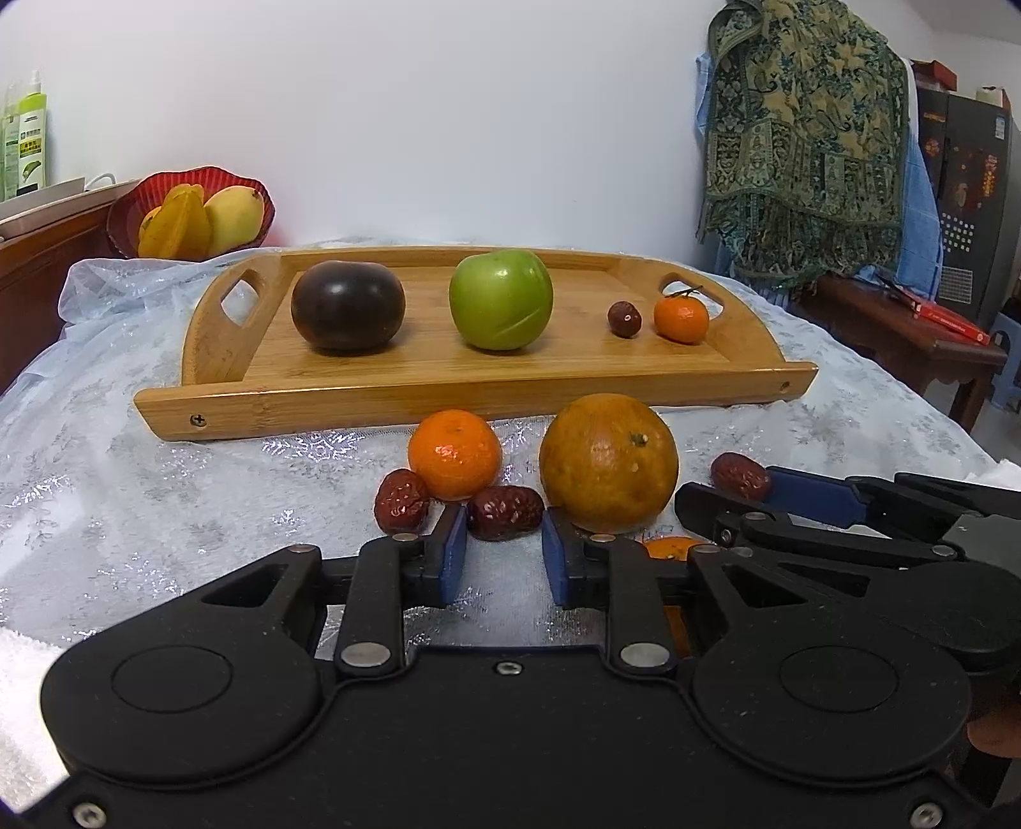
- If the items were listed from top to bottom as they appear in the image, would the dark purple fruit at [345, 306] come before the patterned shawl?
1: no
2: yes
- 1
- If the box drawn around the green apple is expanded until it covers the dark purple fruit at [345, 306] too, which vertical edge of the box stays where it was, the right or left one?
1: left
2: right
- 2
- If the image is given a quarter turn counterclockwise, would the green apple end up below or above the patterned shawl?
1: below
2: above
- 1
